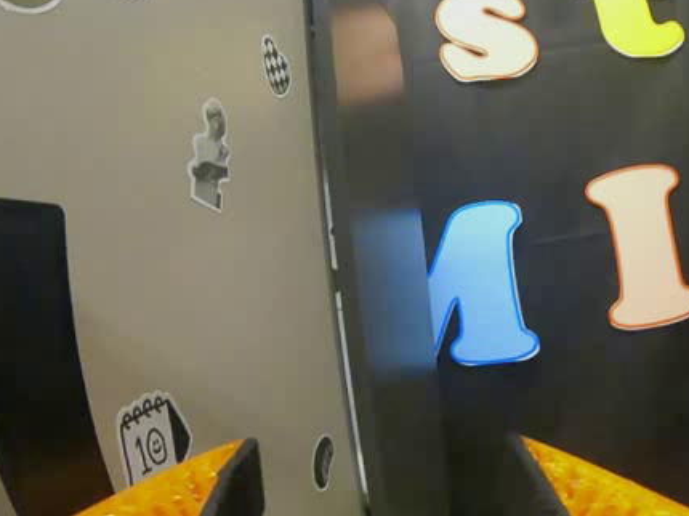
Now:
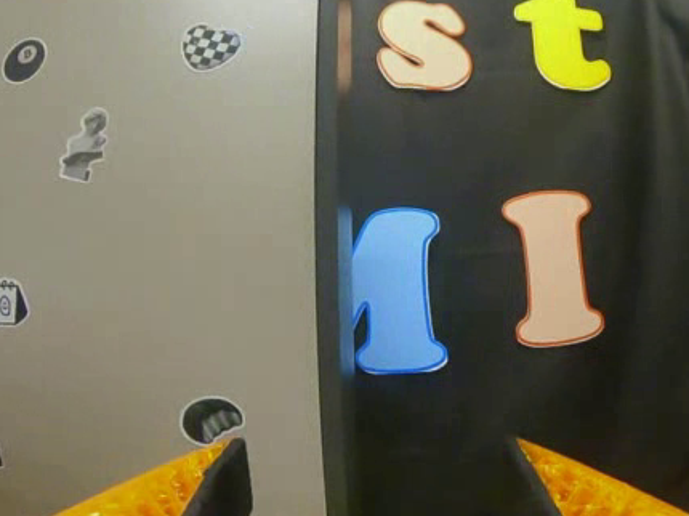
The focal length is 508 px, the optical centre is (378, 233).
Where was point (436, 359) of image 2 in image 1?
[528, 348]
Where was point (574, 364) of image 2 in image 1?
[672, 345]
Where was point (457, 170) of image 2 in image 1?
[535, 157]
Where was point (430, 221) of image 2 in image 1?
[511, 212]
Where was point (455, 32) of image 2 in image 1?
[516, 16]
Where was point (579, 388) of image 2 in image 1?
[679, 369]
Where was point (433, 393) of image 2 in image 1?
[528, 382]
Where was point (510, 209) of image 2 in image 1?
[593, 190]
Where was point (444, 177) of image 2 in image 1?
[522, 165]
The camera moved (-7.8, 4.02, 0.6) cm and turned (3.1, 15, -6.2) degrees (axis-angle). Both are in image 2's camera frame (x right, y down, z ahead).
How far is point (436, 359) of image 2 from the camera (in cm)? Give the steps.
Same point in image 1: (528, 348)
Lens distortion: too large to triangulate
Estimated depth ~ 79.2 cm
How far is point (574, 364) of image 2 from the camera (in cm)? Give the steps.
Same point in image 1: (672, 345)
Lens distortion: too large to triangulate
Estimated depth ~ 80.2 cm
